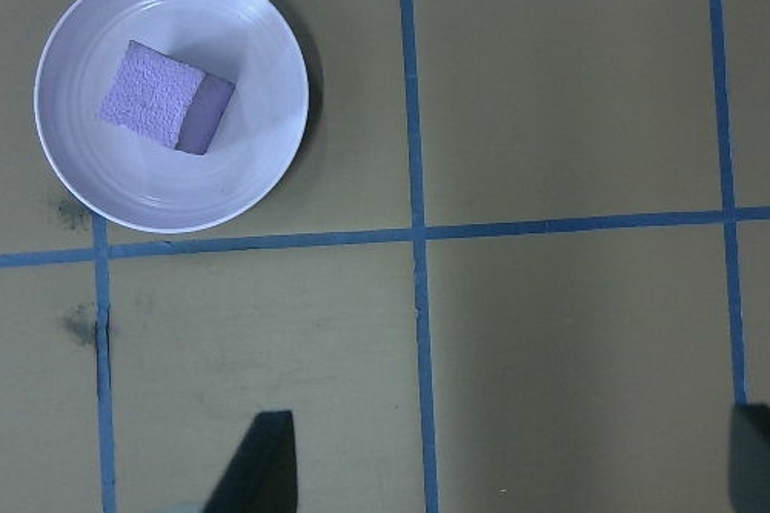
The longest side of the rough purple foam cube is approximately 77 mm.
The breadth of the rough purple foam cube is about 53 mm.
